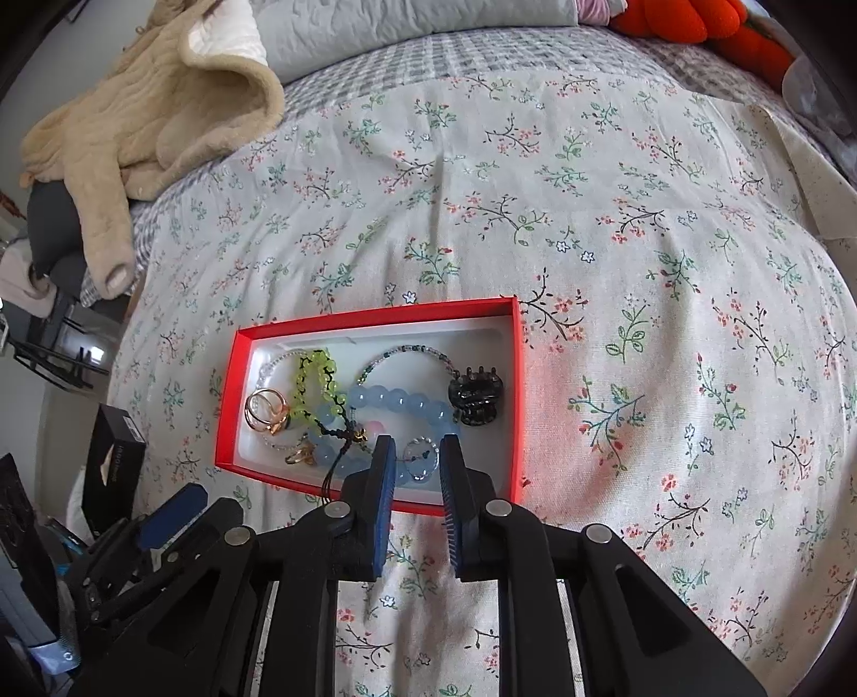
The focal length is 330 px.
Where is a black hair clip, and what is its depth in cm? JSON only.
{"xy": [474, 393], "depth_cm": 14.0}
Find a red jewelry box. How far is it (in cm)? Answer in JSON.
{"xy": [227, 455], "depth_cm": 18.4}
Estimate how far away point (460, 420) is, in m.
0.149
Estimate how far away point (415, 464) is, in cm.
14.8
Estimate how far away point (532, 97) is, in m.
0.238
